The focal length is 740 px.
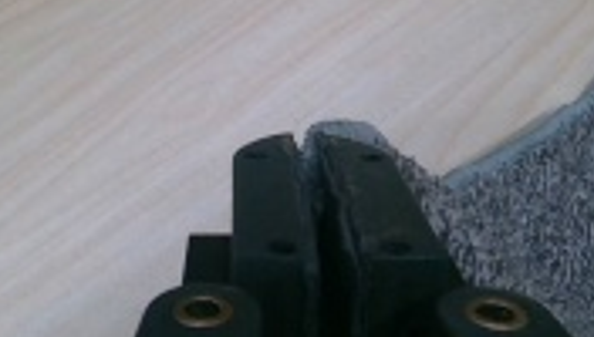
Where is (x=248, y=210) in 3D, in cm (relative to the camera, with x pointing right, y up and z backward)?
(-0.6, -0.5, -9.1)

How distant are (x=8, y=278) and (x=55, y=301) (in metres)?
0.017

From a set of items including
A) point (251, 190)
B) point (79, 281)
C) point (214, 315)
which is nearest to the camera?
point (214, 315)

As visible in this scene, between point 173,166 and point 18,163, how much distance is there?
52 mm

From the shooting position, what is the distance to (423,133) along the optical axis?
24.3 centimetres

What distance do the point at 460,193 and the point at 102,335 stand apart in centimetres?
11.7

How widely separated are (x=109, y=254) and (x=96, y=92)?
0.059m

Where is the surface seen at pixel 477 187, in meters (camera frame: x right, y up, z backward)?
(0.056, -0.006, -0.234)

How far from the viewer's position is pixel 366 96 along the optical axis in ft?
0.814

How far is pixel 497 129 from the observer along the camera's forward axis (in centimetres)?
24.3

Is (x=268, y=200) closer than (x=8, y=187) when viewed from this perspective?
Yes

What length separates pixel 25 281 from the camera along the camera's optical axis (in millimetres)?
220

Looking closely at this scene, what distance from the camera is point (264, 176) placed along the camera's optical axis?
10.1cm

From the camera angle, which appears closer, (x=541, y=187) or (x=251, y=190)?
(x=251, y=190)

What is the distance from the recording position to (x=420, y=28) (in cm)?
26.0

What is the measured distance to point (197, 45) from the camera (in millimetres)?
256

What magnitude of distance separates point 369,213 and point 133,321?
144 millimetres

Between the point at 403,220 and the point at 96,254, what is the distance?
0.156 meters

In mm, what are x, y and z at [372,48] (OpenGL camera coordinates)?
(26, 42, -256)

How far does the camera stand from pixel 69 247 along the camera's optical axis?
0.737 feet

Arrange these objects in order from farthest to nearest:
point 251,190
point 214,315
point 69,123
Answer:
point 69,123 → point 251,190 → point 214,315

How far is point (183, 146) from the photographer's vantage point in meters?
0.240

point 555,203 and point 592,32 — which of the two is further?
point 592,32
